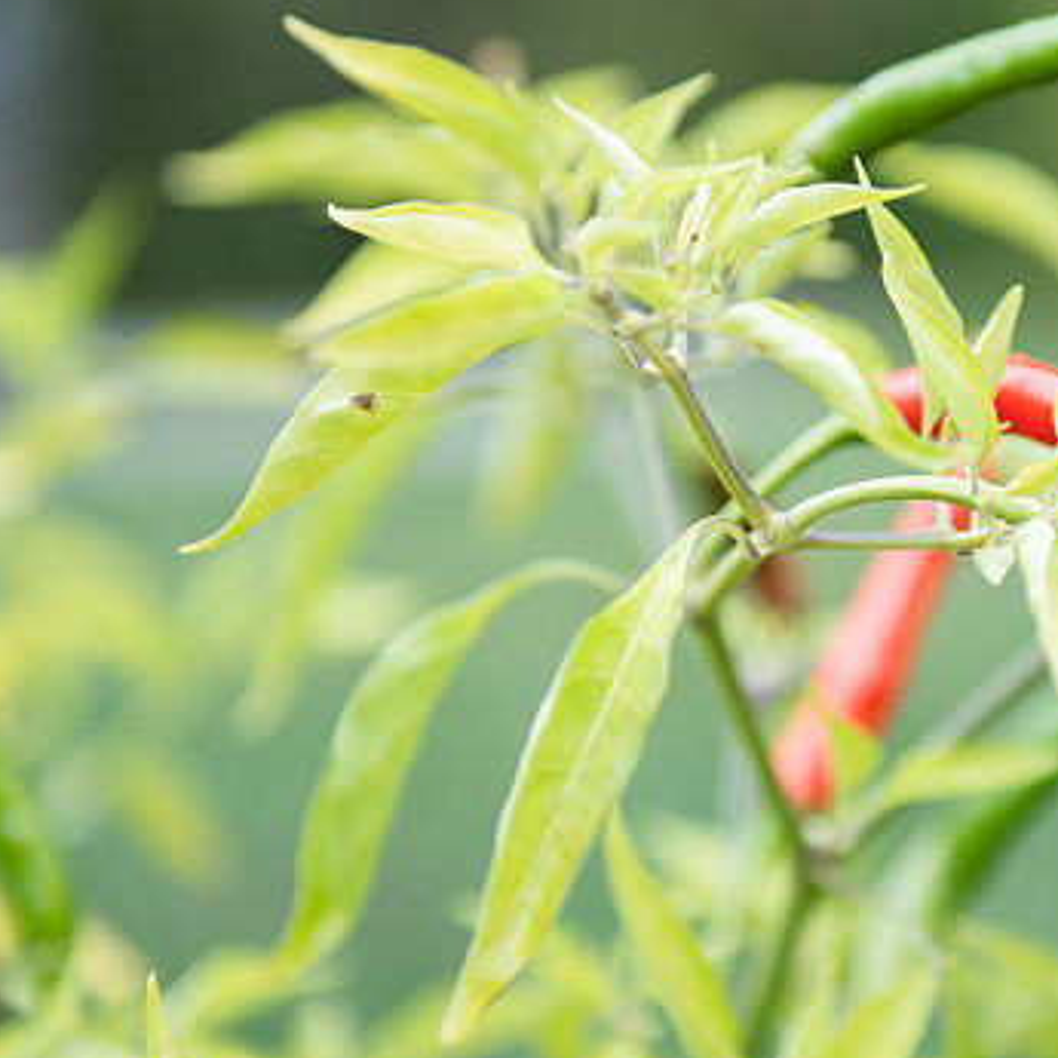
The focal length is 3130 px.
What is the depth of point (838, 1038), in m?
0.411
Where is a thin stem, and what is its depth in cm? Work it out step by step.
Position in the image: (700, 427)
Endpoints: (636, 329), (765, 525)
Size in pixels = √((765 - 636)² + (525 - 329)²) = 235 px
Physical size ≈ 2.6 cm
Distance = focal length · physical size / size in pixels = 3130 · 2.6 / 235 = 34.6 cm
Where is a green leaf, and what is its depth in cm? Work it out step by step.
Position in the image: (571, 777)
Endpoints: (449, 1041), (700, 525)
Size in pixels = √((700 - 449)² + (1041 - 525)²) = 574 px
Physical size ≈ 6.4 cm
Distance = focal length · physical size / size in pixels = 3130 · 6.4 / 574 = 34.9 cm
